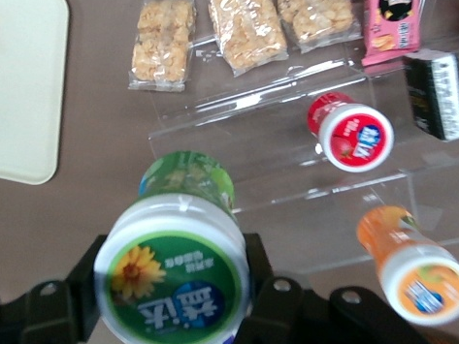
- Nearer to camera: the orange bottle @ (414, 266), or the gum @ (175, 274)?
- The gum
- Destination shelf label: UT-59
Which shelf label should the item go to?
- UT-59
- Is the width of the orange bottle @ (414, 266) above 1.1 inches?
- Yes
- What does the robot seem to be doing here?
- Picking up or placing a container
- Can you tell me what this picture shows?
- A black gripper is at a green and white container, with other small containers, wrapped snacks and clear plastic holders on a brownish-grey surface.
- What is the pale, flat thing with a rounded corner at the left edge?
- A cream tray
